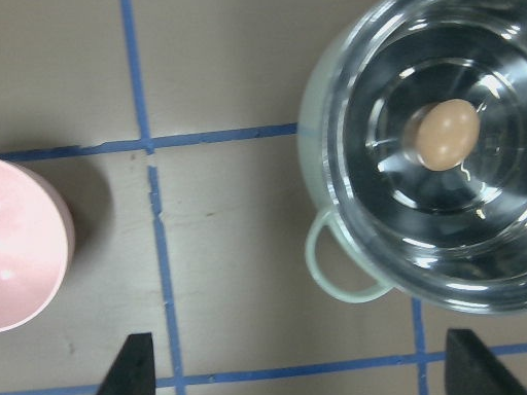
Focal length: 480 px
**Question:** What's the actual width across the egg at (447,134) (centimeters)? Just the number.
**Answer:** 5.8

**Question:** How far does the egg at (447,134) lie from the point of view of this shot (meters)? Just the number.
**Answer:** 0.379

